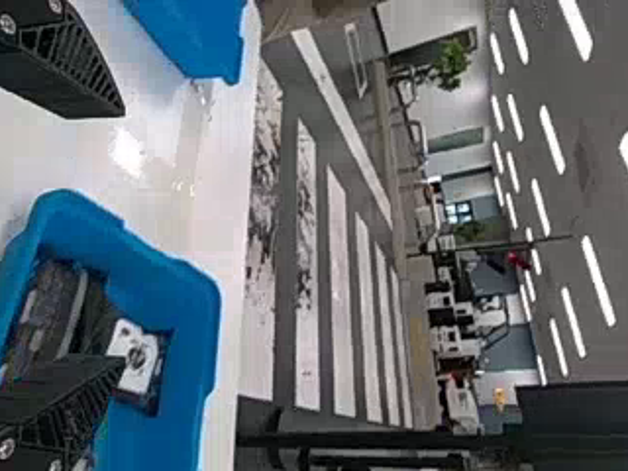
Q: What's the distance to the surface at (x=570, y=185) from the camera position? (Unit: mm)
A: 6552 mm
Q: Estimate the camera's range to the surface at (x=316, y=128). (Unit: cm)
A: 407.3 cm
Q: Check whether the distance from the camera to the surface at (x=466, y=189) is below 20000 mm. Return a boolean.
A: true
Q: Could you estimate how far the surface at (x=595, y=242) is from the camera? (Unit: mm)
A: 5969 mm
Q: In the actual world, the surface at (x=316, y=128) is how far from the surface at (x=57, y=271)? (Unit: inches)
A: 153.3 in
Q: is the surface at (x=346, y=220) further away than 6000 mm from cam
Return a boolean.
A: false
